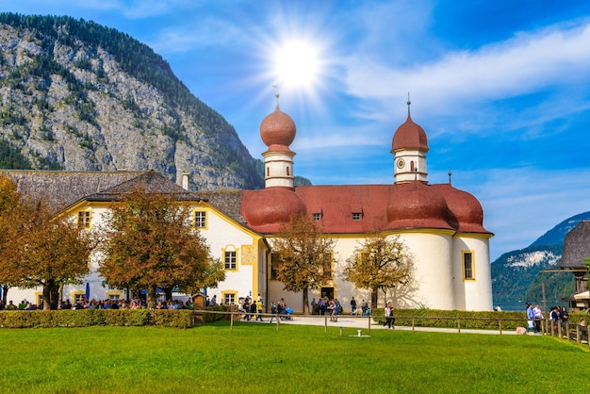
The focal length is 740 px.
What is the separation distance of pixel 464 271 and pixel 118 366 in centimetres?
4332

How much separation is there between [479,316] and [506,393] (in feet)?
92.5

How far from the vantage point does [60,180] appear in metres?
59.4

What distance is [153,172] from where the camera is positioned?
178 ft

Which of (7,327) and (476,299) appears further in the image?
(476,299)

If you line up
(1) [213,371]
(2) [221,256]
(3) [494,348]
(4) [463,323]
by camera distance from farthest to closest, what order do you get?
(2) [221,256] > (4) [463,323] > (3) [494,348] > (1) [213,371]

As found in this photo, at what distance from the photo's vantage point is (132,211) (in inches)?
1512

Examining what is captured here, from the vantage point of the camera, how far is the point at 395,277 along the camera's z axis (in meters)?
54.4

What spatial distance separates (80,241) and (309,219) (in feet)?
80.8

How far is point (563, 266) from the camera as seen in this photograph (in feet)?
200

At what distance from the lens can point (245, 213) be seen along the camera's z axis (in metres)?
62.1

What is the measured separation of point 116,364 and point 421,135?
163 feet

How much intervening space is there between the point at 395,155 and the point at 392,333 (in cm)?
3381

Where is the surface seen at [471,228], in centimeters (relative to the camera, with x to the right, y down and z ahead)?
(1444, 258, 6019)

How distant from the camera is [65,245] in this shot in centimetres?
3738

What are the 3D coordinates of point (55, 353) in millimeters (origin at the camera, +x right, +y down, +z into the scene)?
(-7421, 4855, 22781)

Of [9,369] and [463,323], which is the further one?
[463,323]

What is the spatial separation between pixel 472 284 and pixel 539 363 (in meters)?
37.3

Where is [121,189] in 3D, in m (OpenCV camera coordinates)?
(-12.21, -0.50, 51.69)

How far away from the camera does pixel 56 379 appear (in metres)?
17.6

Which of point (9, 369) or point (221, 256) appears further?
point (221, 256)

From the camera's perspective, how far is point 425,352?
25094 millimetres

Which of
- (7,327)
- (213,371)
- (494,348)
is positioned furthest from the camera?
(7,327)
